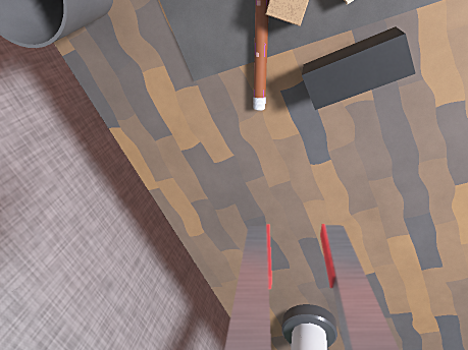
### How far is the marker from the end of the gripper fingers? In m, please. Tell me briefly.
Straight-line range from the fingertips to the marker: 0.310 metres.

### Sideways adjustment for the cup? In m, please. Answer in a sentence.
The sideways correction needed to align the end effector with the cup is 0.229 metres to the left.

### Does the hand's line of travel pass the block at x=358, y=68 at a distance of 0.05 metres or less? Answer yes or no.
No

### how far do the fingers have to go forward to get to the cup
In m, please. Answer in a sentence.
Depth-wise, along the approach, the cup lies in front of the fingers by 0.328 metres.

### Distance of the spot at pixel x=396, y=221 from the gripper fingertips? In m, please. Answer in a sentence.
The gap between the jaw tips and the spot at pixel x=396, y=221 is about 0.415 metres.

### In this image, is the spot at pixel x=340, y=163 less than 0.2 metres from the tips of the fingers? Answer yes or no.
No

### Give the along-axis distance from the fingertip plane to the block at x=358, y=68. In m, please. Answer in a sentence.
In the gripper's forward direction, the gap from the tips to the block at x=358, y=68 measures 0.257 metres.

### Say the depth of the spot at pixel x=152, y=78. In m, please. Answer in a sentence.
The distance from the camera to the spot at pixel x=152, y=78 is 0.419 metres.

